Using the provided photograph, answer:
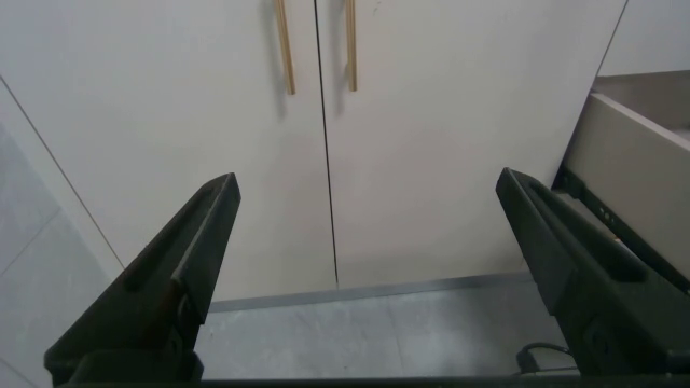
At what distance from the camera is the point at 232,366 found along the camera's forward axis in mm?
780

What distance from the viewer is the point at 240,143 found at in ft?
1.733

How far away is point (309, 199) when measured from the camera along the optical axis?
615 millimetres

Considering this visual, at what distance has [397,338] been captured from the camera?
0.815 m

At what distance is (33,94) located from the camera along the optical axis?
1.449ft

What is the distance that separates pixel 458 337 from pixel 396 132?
0.539 meters

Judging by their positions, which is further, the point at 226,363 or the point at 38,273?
the point at 226,363

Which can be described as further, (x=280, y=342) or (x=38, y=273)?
(x=280, y=342)

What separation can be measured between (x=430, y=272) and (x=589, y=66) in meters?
0.486

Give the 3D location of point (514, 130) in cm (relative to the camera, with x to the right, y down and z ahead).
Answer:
(28.2, -10.9, 57.0)

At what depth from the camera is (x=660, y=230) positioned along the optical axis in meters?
0.465

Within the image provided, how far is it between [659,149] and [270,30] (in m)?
0.528

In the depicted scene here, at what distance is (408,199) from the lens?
2.110ft

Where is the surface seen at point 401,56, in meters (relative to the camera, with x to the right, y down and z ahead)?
(0.079, -0.191, 0.474)

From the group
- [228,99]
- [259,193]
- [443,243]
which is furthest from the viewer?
[443,243]

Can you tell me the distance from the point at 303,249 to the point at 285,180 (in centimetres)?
17.5

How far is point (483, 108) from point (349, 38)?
24.2 centimetres

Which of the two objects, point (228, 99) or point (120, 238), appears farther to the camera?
point (120, 238)

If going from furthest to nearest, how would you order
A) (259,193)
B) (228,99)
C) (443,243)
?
1. (443,243)
2. (259,193)
3. (228,99)

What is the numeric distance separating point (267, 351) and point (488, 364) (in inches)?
19.61

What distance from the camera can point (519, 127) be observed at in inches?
22.38

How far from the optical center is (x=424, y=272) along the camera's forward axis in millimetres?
786

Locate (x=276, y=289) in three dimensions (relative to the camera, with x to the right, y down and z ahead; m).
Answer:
(-0.146, 0.202, 0.768)
